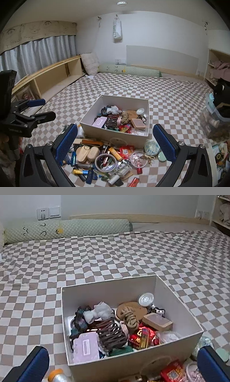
How much farther from the camera is point x=172, y=314 than the white box at x=146, y=359?
Answer: 15.2 cm
is the bed at x=14, y=284 behind point x=46, y=231 depth-wise
Return a boolean.
Answer: false
Is point x=83, y=338 nearer the camera than the long green bolster at x=68, y=230 is? Return a boolean.
Answer: true
What distance separates point x=37, y=309 from the camera?
Answer: 57.8 cm
how far away is point x=164, y=305 from the camera in this shot
Answer: 54.6 cm
Depth of point x=102, y=213 from the viewer?
Answer: 124.9 cm
From the camera, how far is point x=20, y=219?
Answer: 107.8 cm
